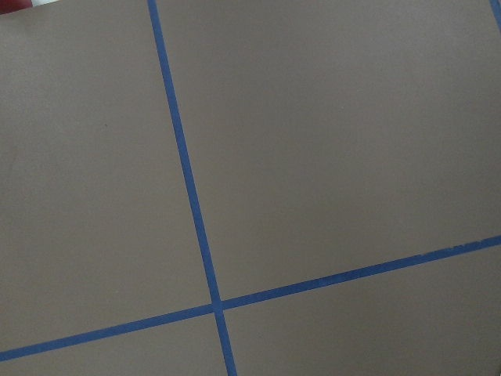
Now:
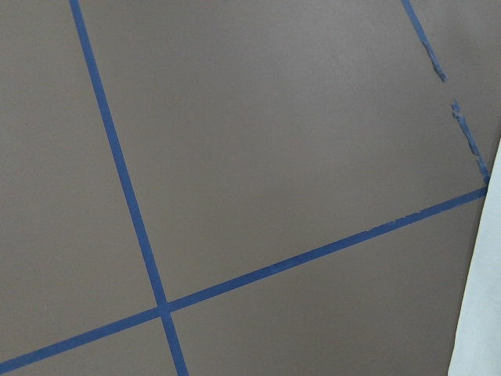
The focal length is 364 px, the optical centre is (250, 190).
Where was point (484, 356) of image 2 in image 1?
out of view
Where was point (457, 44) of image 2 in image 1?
out of view
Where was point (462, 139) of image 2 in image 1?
out of view
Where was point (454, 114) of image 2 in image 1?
out of view
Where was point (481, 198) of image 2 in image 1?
out of view
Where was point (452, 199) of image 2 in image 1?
out of view
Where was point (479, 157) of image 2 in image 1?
out of view
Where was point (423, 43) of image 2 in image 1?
out of view
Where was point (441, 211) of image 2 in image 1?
out of view
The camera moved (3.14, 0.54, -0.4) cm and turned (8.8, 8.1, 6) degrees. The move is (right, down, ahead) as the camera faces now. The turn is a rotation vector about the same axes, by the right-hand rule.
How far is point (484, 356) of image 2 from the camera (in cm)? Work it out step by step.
In image 1: out of view, so can't triangulate
Depth ≈ 39.2 cm
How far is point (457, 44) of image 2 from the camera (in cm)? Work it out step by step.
In image 1: out of view, so can't triangulate
Depth ≈ 47.0 cm
